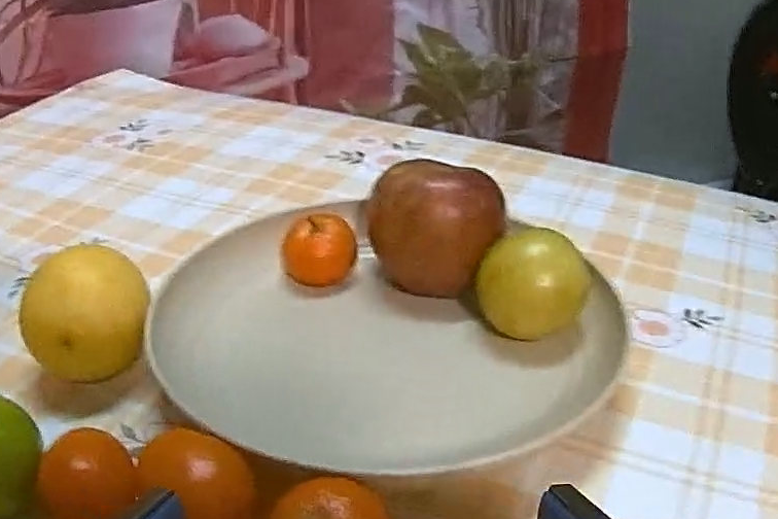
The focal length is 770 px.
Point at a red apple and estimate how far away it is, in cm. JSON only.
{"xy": [436, 229], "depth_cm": 32.8}
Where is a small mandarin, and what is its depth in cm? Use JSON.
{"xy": [318, 249], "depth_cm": 35.3}
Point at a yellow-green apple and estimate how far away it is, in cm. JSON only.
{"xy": [532, 285], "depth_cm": 30.4}
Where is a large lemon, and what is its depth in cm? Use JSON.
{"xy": [84, 311], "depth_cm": 28.5}
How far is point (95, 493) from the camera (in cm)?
22.9
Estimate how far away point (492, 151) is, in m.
0.520
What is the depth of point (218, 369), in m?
0.313
